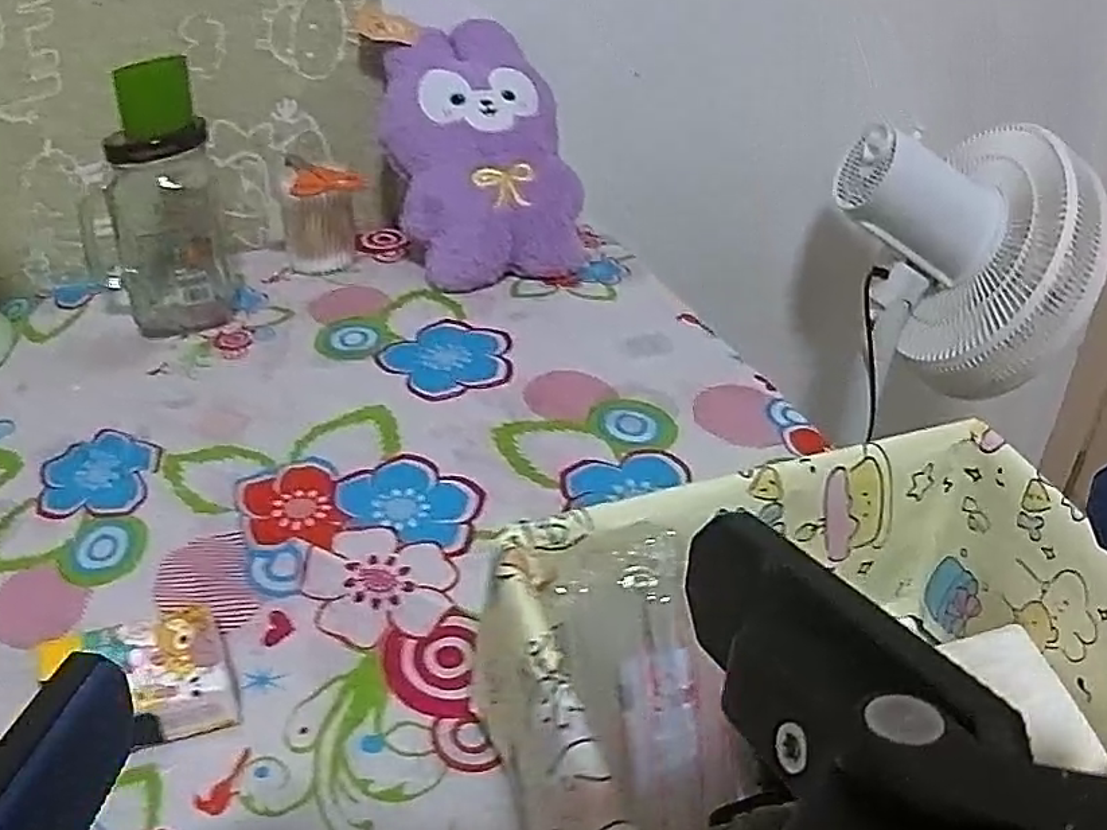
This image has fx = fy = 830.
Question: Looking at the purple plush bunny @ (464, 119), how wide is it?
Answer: 11.5 centimeters.

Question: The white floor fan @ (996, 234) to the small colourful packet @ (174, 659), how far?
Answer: 74.3 centimeters.

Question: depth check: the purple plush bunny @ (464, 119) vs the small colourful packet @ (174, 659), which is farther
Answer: The purple plush bunny.

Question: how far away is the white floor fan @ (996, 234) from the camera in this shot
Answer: 64.2 centimeters.

